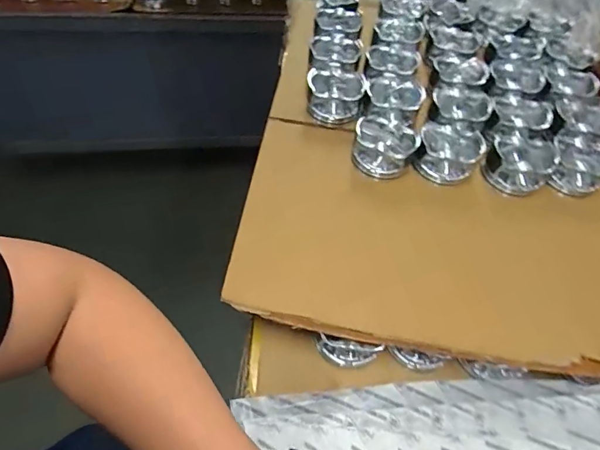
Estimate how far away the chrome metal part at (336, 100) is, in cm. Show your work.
Opposite edges: (308, 90), (366, 90)
Actual size ~ 8.4 cm
Apparent size = 366 - 308 = 58 px
Focal length ~ 420 px
Depth = focal length * actual size / apparent size = 420 * 8.4 / 58 = 60.8 cm
